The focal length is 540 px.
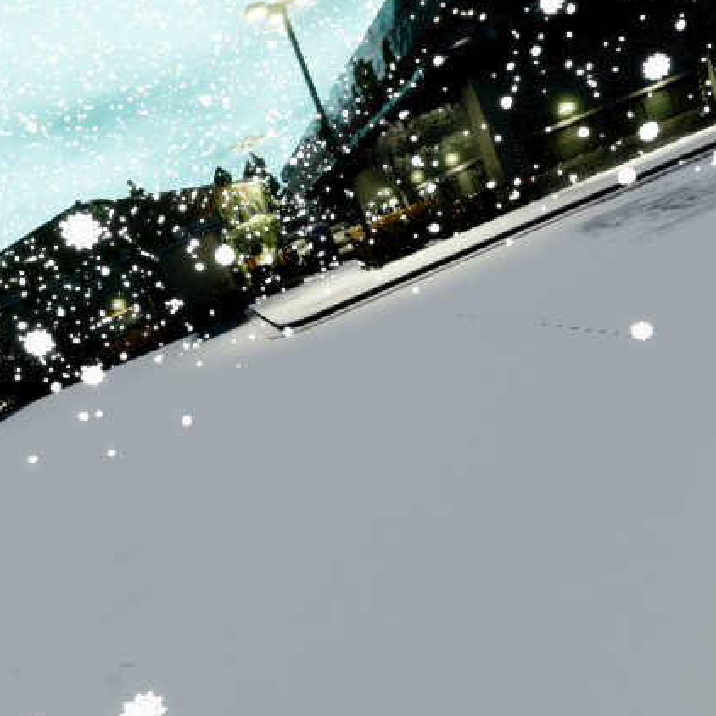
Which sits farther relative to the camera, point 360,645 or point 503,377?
point 503,377

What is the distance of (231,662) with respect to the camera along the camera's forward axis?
319 cm

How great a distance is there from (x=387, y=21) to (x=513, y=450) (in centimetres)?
2687

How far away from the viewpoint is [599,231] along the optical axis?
1185 centimetres

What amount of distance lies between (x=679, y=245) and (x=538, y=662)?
7.64 meters

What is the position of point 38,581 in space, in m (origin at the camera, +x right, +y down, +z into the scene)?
(-3.18, 2.20, 5.29)

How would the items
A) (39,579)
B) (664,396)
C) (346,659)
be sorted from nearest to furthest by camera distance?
(346,659) → (664,396) → (39,579)

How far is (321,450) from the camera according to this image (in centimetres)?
582

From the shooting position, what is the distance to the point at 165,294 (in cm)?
3577

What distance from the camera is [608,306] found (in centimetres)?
685

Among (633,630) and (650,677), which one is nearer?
(650,677)

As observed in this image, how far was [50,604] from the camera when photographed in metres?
4.70

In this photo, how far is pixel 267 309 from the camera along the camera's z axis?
22.3 m

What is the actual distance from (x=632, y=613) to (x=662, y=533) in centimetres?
56

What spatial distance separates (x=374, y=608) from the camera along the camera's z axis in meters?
3.21

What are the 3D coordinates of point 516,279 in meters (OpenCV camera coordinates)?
(2.95, -1.52, 10.42)

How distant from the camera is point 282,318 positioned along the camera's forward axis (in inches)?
657

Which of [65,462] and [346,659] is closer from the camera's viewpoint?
[346,659]

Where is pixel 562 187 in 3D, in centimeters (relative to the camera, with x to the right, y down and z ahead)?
(865, -734, 2352)

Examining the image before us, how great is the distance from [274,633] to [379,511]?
1214 millimetres

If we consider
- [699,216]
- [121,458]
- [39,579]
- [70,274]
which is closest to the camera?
[39,579]

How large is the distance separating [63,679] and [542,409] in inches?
161

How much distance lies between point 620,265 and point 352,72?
28192mm
